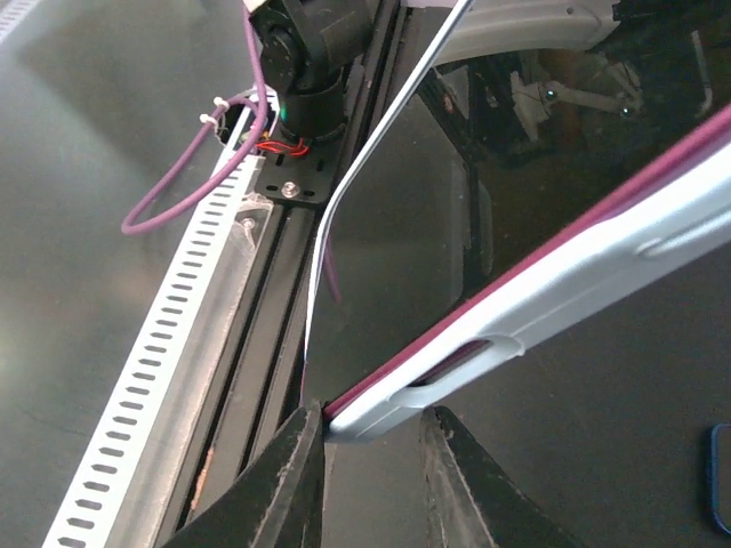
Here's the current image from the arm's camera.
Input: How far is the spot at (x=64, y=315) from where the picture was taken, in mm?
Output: 362
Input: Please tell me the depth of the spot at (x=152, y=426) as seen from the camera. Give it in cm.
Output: 31.8
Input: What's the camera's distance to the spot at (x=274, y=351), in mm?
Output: 345
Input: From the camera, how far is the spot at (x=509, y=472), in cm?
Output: 29.9
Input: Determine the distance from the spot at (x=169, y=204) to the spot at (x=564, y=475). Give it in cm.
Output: 39.2
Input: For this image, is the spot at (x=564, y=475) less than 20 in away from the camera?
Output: Yes.
